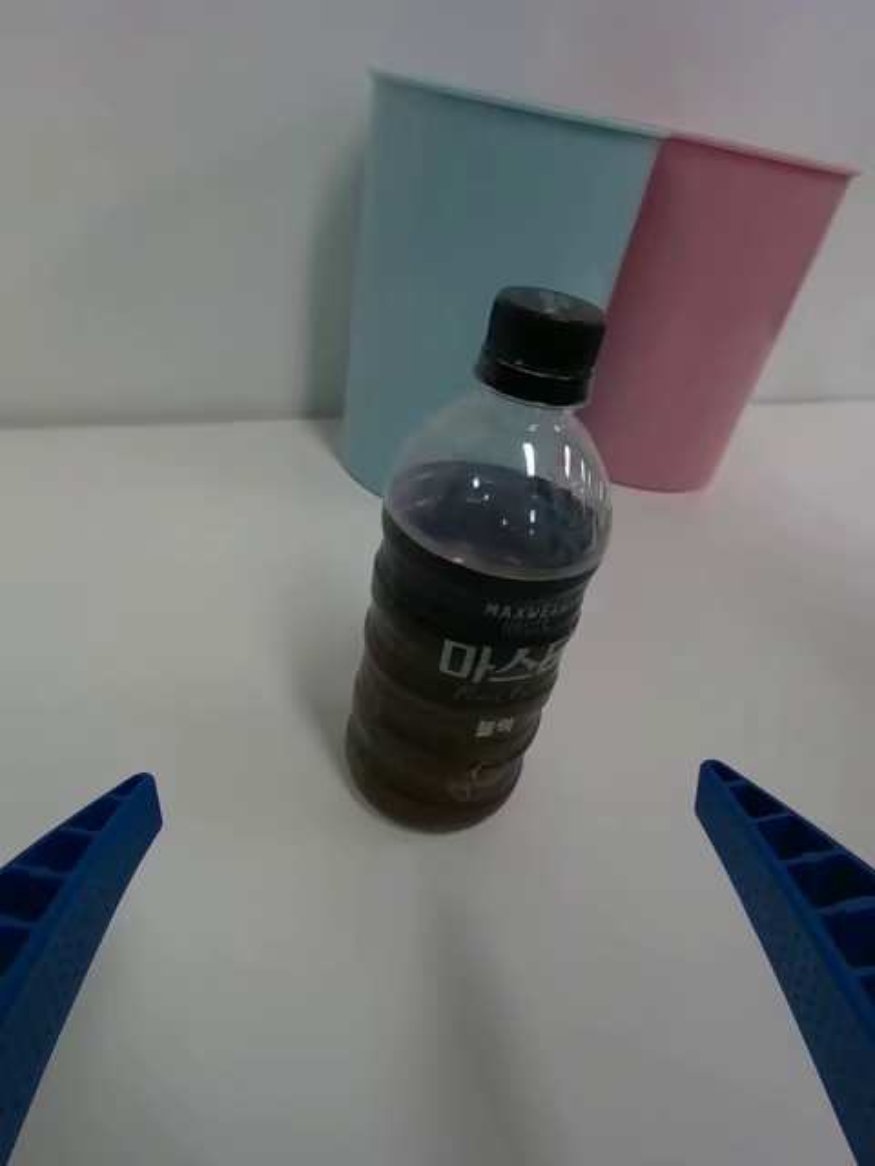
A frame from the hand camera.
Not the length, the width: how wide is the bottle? 6.2cm.
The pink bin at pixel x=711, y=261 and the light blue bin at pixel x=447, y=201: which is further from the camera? The pink bin.
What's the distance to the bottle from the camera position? 19.2cm.
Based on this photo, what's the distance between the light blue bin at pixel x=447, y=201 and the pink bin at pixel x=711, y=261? 18.7cm.
